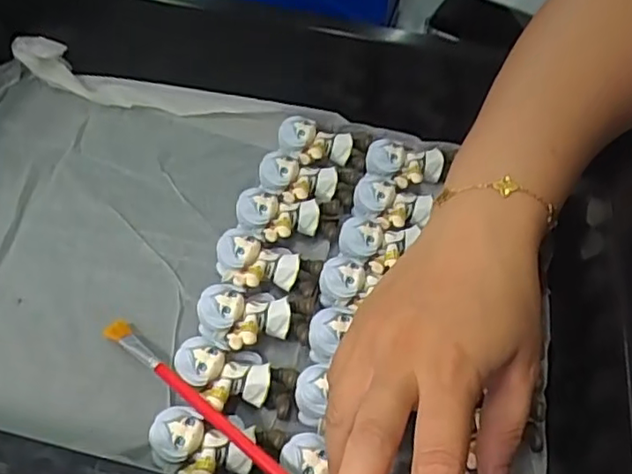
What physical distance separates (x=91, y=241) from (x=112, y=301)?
48mm

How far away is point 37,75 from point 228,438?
0.30 metres

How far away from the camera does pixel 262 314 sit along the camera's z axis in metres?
0.33

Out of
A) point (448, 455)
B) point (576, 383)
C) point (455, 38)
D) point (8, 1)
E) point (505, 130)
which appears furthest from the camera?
point (455, 38)

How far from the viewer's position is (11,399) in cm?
31.8

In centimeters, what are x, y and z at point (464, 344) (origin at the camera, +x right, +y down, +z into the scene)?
(5.6, 4.0, 22.8)

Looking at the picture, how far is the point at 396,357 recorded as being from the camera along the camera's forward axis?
0.23 metres

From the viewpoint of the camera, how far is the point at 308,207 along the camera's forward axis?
0.38 meters

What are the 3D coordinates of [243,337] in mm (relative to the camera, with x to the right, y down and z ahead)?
(-38, 53, 322)

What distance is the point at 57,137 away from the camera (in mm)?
421

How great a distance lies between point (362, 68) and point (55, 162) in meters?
0.22

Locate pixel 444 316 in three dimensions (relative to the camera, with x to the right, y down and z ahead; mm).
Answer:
(49, 31, 236)

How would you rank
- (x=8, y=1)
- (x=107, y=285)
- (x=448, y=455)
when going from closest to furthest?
1. (x=448, y=455)
2. (x=107, y=285)
3. (x=8, y=1)

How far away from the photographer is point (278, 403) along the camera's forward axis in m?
0.32

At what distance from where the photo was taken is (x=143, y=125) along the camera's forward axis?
44.2 cm

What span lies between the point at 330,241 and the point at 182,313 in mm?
101

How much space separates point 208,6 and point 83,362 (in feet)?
0.74

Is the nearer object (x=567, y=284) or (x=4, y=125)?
(x=567, y=284)

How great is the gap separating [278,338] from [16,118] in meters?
0.25

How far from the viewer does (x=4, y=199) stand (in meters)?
0.39

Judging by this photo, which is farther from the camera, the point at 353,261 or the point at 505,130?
the point at 353,261

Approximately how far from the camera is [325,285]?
0.35 metres

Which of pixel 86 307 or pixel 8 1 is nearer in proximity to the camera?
pixel 86 307
